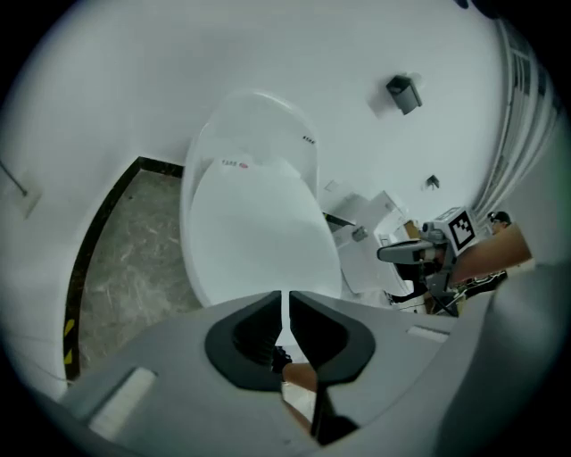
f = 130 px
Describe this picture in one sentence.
A fisheye view past a gripper's two black fingers shows a smooth white oval object, probably a closed toilet, near white walls, with another gripper-like device carrying a black-and-white marker on the right.

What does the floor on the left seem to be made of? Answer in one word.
Stone

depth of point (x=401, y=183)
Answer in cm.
103 centimeters

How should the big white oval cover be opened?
Lift it gently by its edge.

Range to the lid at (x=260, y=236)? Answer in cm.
27 centimeters

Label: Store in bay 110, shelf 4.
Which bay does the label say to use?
The label says to use bay 110.

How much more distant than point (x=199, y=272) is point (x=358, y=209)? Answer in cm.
111 centimeters

